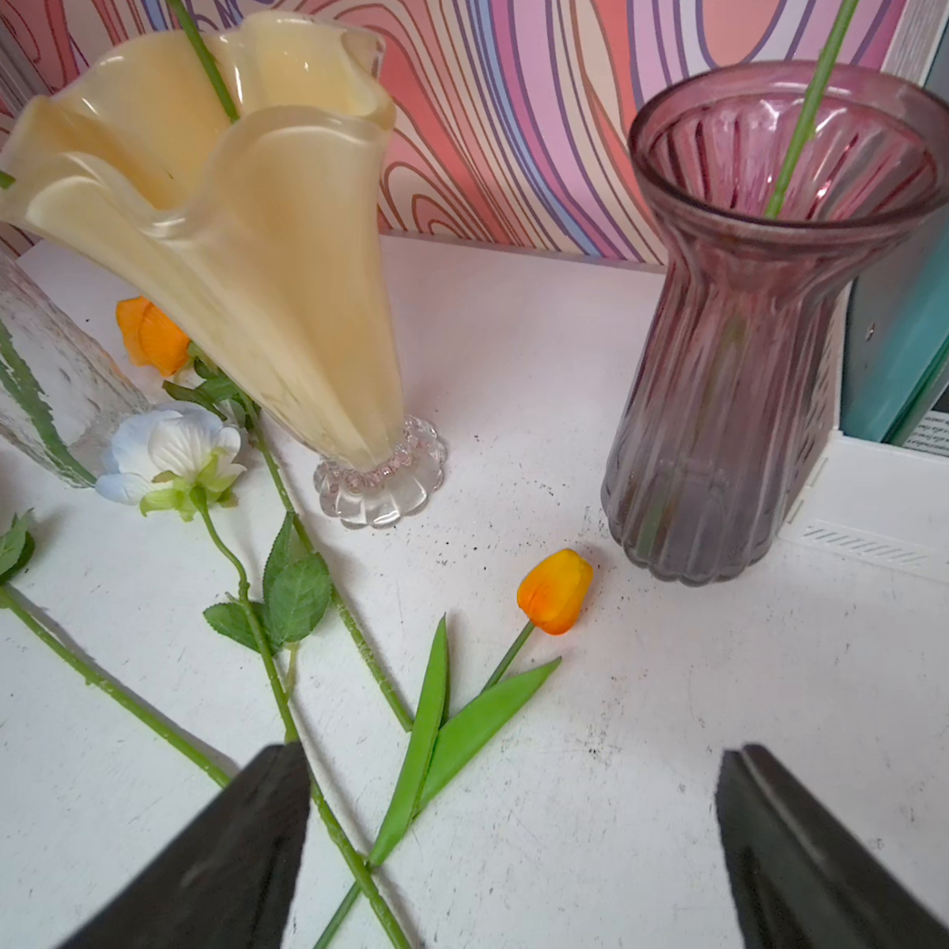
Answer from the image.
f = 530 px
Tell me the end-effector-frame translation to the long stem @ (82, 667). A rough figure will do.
Go 27 cm left, 15 cm down and 17 cm forward.
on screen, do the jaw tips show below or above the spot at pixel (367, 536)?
In the 2D image, the jaw tips are below the spot at pixel (367, 536).
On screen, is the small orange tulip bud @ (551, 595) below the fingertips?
No.
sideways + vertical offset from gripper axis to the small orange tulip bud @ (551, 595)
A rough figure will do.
Move 1 cm right and 10 cm down.
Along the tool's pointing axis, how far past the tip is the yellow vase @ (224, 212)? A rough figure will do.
I'd say 13 cm.
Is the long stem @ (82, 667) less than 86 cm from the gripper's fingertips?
Yes.
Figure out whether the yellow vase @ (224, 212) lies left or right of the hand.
That's left.
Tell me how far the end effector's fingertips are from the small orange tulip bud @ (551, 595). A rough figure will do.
20 cm in a straight line.
